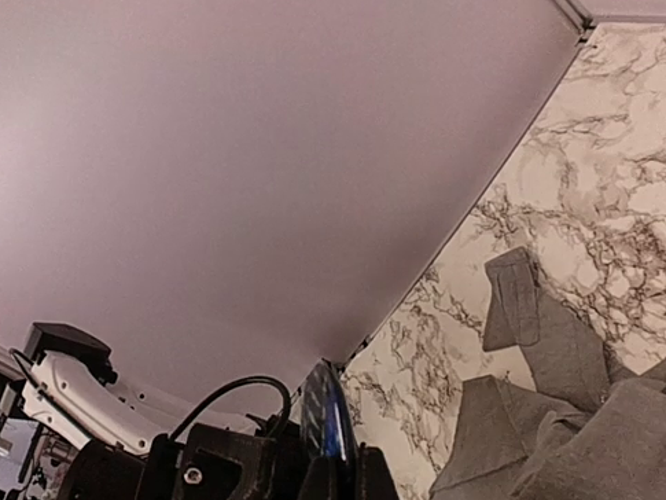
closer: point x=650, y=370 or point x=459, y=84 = Point x=650, y=370
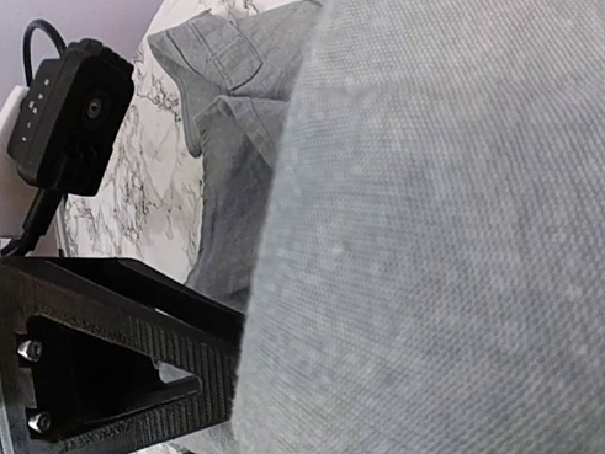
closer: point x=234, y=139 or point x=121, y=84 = Point x=121, y=84
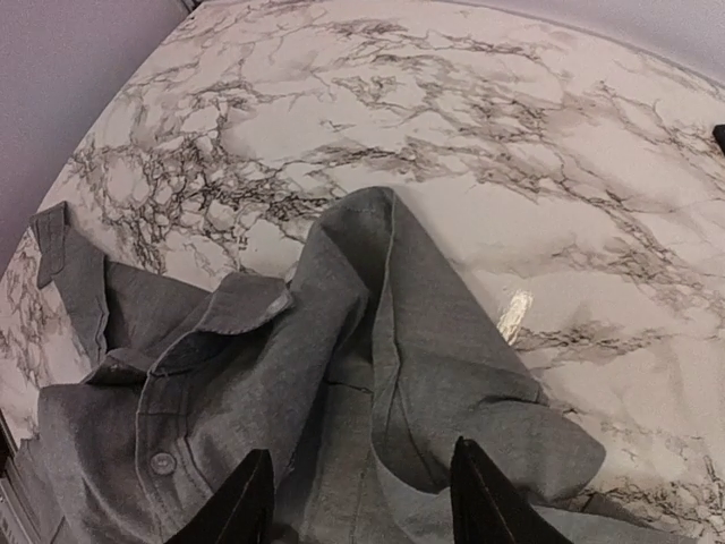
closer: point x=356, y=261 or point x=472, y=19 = Point x=356, y=261
